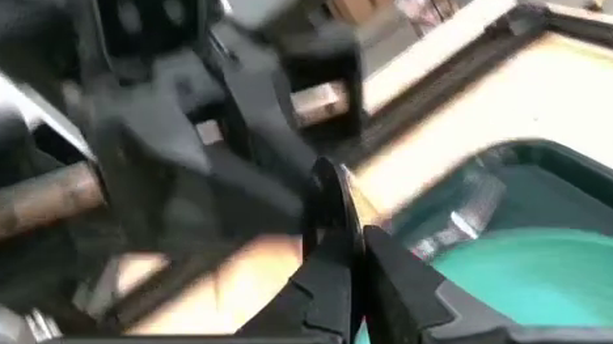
Depth estimate for pixel (147, 298), please. Measure in centimetres. Answer: approximately 59.2 centimetres
From this vantage point, how far off is pixel (291, 259), in centimetres? Answer: approximately 50.3 centimetres
Range to pixel (449, 5), in centimetres? Answer: approximately 239.9 centimetres
how much deeper in the frame is pixel (144, 293) than pixel (216, 315)
Measure in centimetres. Answer: approximately 9.5 centimetres
Let me know the depth of pixel (187, 317). Measure in centimetres. Answer: approximately 53.6 centimetres
